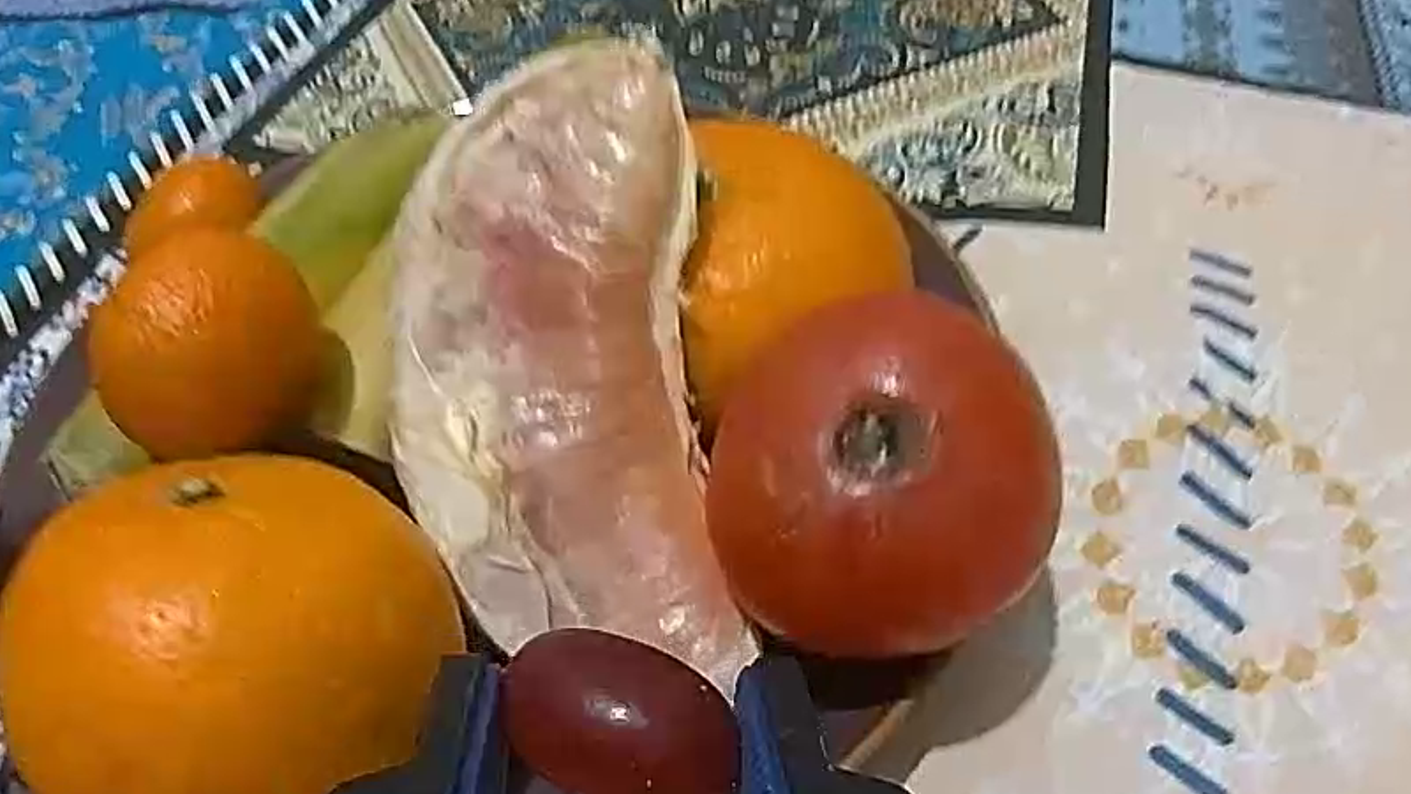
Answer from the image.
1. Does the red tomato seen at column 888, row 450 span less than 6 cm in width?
Yes.
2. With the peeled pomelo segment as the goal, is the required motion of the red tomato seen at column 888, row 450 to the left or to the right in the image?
Left.
